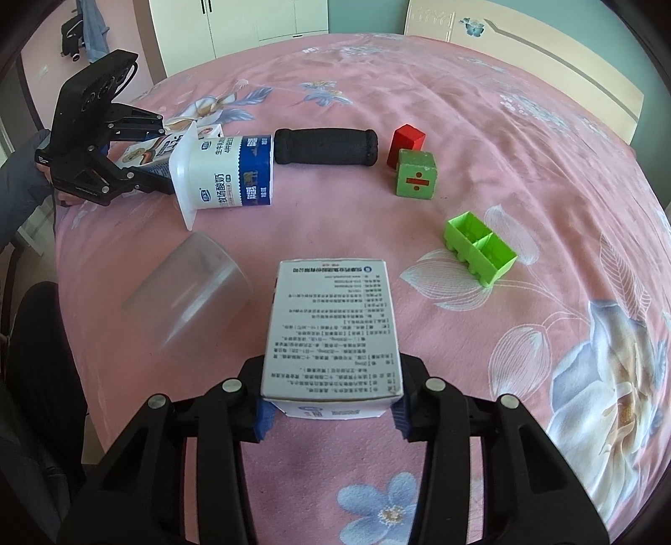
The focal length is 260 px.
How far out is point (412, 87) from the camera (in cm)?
33.8

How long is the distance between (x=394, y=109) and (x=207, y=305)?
0.302m

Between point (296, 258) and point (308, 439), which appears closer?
point (308, 439)

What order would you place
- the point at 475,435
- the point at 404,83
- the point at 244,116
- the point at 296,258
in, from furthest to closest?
the point at 404,83
the point at 244,116
the point at 296,258
the point at 475,435

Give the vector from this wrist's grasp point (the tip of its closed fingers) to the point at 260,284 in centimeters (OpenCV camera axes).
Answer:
(-4.2, -3.1, 1.4)

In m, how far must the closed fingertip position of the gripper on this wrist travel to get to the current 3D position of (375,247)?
0.065

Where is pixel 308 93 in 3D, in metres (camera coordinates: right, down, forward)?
(-0.034, -0.251, 0.289)

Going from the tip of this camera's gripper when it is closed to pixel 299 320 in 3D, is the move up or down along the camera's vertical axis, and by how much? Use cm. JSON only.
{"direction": "up", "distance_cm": 2.1}

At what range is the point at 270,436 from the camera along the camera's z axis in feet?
0.313

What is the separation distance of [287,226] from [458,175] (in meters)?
0.157

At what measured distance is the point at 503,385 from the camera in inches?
3.99

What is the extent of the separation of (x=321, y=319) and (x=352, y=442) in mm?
59

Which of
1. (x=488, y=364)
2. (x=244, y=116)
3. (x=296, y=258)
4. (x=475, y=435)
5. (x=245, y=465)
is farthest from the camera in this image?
(x=244, y=116)

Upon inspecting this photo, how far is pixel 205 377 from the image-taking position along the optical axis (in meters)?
0.111

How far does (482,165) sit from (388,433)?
0.245 m

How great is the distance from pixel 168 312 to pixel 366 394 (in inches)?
3.35

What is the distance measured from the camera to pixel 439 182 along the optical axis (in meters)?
0.194

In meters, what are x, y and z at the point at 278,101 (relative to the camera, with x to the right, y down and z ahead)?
(-0.073, -0.234, 0.283)

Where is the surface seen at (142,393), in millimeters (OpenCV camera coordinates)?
(-105, 65, 102)

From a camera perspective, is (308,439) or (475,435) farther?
(308,439)

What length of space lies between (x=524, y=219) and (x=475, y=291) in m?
0.103

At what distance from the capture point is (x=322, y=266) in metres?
0.099

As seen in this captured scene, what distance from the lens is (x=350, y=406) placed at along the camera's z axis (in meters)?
0.075

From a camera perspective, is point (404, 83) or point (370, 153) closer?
point (370, 153)

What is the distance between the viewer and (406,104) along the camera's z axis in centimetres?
27.9

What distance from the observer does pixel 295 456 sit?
9.0 cm

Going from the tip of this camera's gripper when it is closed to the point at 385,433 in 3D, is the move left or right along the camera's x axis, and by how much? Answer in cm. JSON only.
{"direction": "right", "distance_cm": 2.2}
